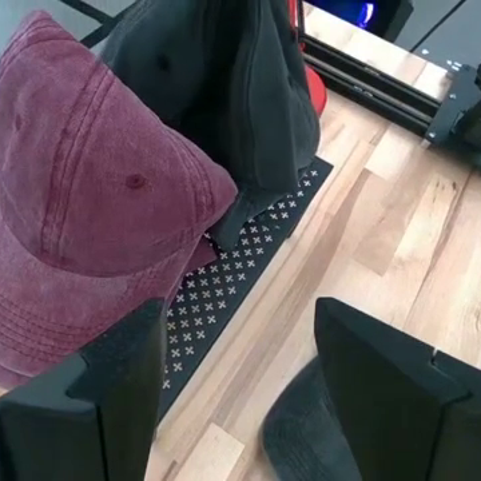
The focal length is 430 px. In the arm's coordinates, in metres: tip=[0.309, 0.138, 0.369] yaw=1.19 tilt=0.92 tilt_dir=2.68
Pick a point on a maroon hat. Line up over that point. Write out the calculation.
Maroon hat: pixel (108, 195)
Spot straight below the gripper: (178, 469)
Offset right in the picture: about -0.051 m
Offset up in the picture: about 0.089 m
Picture right, in the arm's axes = (cos(yaw), sin(yaw)) = (cos(1.19), sin(1.19)) = (0.372, 0.928)
Picture up, in the arm's axes = (-sin(yaw), cos(yaw)) = (-0.928, 0.372)
Move = offset right * picture right + offset up * picture up = -0.051 * (0.372, 0.928) + 0.089 * (-0.928, 0.372) = (-0.102, -0.014) m
New position = tip + move = (0.309, 0.138) + (-0.102, -0.014) = (0.207, 0.124) m
Distance to move = sqrt((-0.102)^2 + (-0.014)^2) = 0.103 m
Lined up before moving (within 0.02 m)? 0.103 >= 0.02, so no
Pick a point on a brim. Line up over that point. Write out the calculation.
Brim: pixel (39, 307)
Spot straight below the gripper: (178, 469)
Offset right in the picture: about -0.097 m
Offset up in the picture: about 0.066 m
Picture right, in the arm's axes = (cos(yaw), sin(yaw)) = (cos(1.19), sin(1.19)) = (0.372, 0.928)
Picture up, in the arm's axes = (-sin(yaw), cos(yaw)) = (-0.928, 0.372)
Move = offset right * picture right + offset up * picture up = -0.097 * (0.372, 0.928) + 0.066 * (-0.928, 0.372) = (-0.097, -0.065) m
New position = tip + move = (0.309, 0.138) + (-0.097, -0.065) = (0.212, 0.073) m
Distance to move = sqrt((-0.097)^2 + (-0.065)^2) = 0.117 m
Lined up before moving (within 0.02 m)? 0.117 >= 0.02, so no
